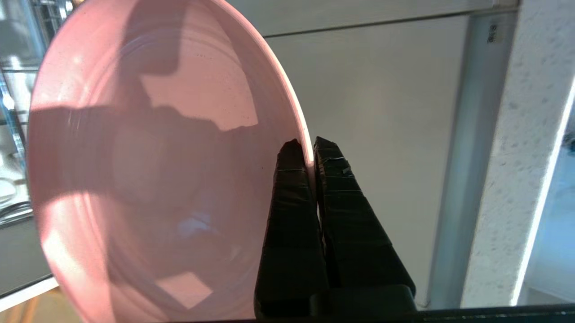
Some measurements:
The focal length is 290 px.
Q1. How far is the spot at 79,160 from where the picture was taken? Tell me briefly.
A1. Around 20.3 centimeters.

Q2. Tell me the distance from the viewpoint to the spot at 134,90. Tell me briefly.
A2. 18.5 centimeters, roughly.

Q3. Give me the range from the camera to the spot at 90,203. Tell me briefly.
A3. The depth is 20.9 centimeters.

